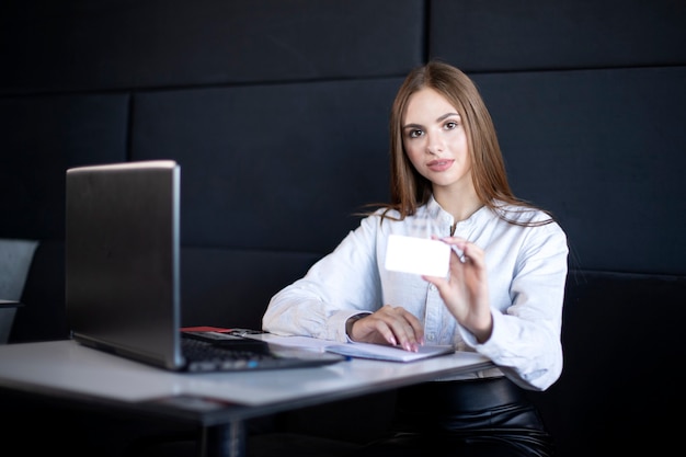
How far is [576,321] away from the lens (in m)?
2.02

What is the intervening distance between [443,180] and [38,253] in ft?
5.60

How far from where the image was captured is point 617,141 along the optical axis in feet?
6.86

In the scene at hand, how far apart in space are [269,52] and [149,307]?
1.64m

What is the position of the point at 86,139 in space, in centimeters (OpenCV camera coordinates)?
(-97, -33, 303)

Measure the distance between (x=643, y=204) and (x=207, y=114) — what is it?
4.83 feet

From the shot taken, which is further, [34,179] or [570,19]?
[34,179]

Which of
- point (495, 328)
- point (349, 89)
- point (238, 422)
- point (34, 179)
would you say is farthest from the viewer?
point (34, 179)

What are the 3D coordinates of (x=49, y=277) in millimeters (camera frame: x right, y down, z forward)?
(-1041, 175, 2861)

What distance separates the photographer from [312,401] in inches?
41.8

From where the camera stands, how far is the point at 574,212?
213 cm

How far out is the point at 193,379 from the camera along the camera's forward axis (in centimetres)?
115

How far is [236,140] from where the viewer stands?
8.91ft

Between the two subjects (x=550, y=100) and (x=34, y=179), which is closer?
(x=550, y=100)

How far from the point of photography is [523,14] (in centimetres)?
223

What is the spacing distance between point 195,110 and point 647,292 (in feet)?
5.30

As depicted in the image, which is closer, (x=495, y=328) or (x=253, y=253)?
(x=495, y=328)

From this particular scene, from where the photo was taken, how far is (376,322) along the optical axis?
62.0 inches

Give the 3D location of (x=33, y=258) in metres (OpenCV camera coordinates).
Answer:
(-1.13, 0.11, 2.94)

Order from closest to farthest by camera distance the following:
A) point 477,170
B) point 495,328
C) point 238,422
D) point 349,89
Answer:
1. point 238,422
2. point 495,328
3. point 477,170
4. point 349,89

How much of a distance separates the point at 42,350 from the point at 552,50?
4.91ft

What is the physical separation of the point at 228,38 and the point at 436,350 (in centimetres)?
163

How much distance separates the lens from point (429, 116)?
190cm
